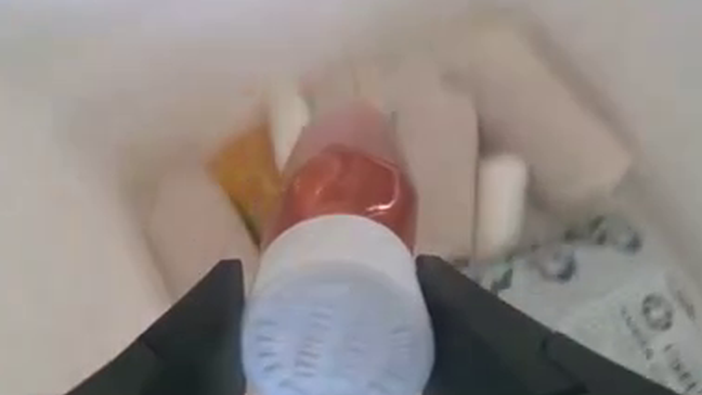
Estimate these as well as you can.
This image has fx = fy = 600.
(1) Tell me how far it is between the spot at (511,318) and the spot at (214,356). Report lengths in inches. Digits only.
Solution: 1.5
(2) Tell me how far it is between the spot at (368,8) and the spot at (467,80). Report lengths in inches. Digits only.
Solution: 2.9
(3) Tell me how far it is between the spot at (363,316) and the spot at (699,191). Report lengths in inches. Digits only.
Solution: 11.9
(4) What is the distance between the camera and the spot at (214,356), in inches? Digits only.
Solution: 2.8
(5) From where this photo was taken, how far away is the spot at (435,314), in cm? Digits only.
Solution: 8.9
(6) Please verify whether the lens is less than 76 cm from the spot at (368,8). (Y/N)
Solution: Y
